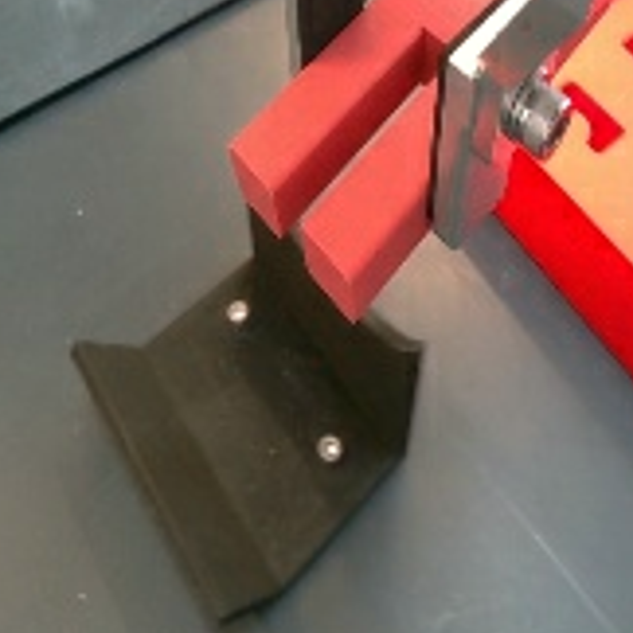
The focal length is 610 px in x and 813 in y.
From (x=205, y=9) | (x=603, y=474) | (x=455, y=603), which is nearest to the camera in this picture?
(x=455, y=603)

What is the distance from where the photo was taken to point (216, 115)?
40.7 centimetres

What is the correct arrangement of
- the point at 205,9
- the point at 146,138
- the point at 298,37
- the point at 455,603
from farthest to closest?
1. the point at 205,9
2. the point at 146,138
3. the point at 455,603
4. the point at 298,37

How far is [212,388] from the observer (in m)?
0.31

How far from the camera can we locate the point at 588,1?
9.7 centimetres

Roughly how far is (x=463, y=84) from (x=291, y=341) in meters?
0.22

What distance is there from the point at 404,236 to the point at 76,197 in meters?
0.30

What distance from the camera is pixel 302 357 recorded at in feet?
1.04

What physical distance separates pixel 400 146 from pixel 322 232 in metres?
0.02

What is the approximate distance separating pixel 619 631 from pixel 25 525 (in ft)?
0.88

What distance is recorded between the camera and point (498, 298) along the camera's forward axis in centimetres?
33.9

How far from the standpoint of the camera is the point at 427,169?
0.13 metres

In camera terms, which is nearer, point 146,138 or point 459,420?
point 459,420

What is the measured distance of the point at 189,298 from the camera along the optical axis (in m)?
0.34

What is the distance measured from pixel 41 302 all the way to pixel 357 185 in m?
0.27

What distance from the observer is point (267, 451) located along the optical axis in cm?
29.7

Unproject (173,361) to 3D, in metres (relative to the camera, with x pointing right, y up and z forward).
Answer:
(-0.072, -0.017, 0.319)

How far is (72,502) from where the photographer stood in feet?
0.97

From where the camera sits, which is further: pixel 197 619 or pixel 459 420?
pixel 459 420

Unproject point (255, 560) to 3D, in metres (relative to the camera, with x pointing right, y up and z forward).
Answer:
(-0.025, -0.078, 0.271)

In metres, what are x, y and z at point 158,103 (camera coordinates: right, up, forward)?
(-0.106, 0.108, 0.413)

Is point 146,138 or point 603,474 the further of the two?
point 146,138

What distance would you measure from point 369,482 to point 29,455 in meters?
0.16
